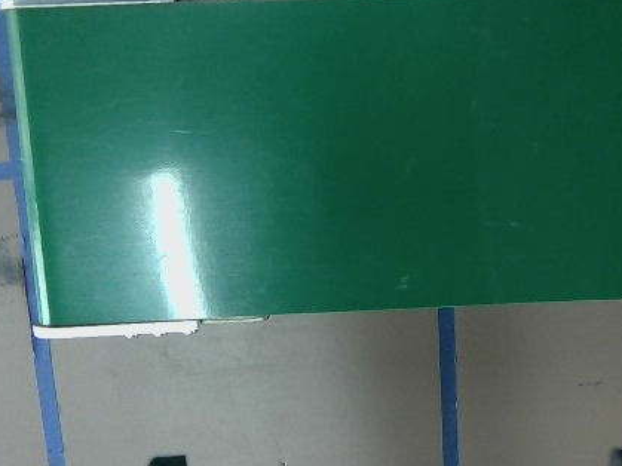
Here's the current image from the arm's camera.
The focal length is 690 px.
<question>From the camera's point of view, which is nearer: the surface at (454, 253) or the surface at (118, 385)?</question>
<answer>surface at (454, 253)</answer>
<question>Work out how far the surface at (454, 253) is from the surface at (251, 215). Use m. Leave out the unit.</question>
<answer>0.10</answer>
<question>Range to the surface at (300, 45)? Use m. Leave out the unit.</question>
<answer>0.32</answer>
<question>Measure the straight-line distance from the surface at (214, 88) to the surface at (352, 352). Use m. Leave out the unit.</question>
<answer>0.18</answer>
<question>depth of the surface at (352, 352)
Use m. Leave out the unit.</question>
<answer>0.41</answer>
